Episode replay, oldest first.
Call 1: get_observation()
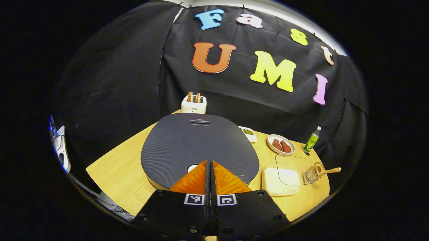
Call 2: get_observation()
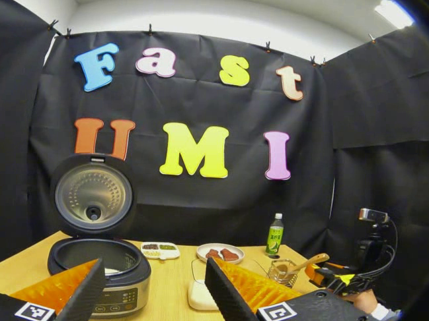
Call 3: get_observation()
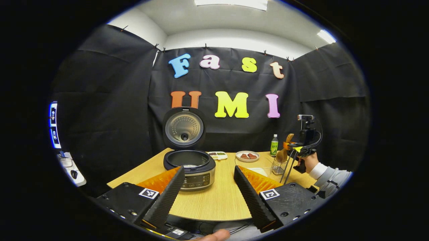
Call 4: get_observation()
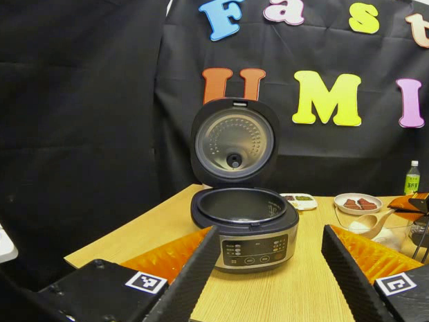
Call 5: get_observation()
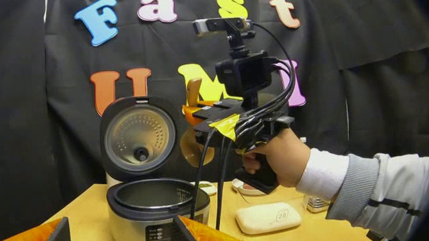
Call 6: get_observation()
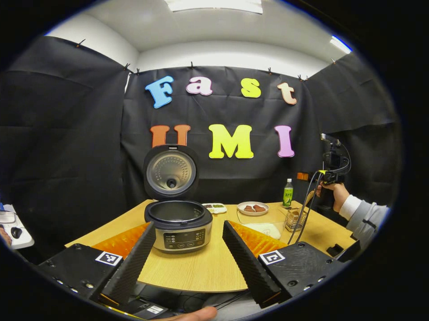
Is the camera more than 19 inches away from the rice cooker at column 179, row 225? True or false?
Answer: false
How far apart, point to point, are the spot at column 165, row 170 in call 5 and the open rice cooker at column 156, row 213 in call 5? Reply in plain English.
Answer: I'd say 8.3 inches.
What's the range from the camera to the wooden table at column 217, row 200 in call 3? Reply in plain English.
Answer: Approximately 11.9 inches.
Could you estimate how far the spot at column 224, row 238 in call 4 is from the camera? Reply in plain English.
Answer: I'd say 14.3 inches.
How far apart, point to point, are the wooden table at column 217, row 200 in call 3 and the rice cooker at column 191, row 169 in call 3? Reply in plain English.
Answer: Roughly 7.3 inches in a straight line.
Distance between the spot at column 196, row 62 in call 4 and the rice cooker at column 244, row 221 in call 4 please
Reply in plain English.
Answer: 37.8 inches or so.
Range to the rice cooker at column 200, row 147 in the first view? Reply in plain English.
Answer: It's 6.6 inches away.
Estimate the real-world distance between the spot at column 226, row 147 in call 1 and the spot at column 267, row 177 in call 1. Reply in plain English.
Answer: About 10.4 inches, straight-line.
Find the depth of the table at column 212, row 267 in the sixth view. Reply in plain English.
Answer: Close to 11.8 inches.
